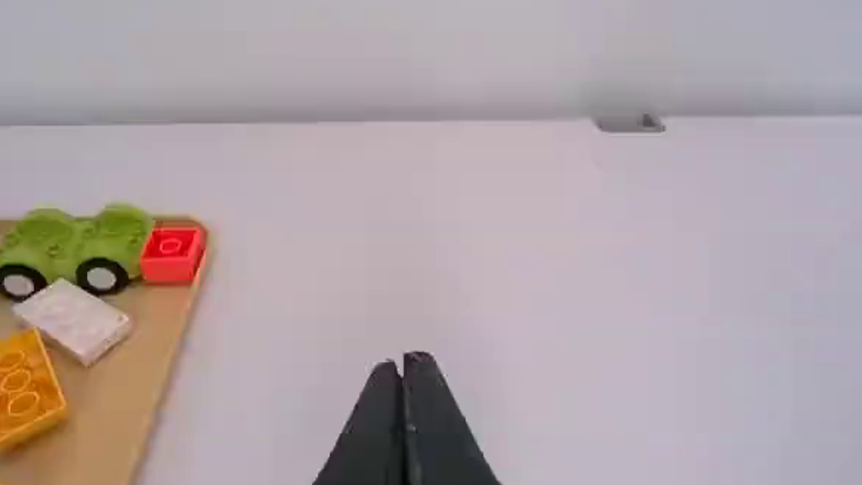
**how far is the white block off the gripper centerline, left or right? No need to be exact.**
My estimate is 19 cm to the left.

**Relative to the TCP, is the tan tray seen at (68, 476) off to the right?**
nope

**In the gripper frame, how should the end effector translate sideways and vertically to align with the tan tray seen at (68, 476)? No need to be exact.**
Shift 15 cm to the left and 17 cm down.

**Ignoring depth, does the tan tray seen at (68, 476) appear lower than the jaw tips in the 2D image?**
Yep.

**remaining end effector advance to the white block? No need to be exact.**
Around 19 cm to go.

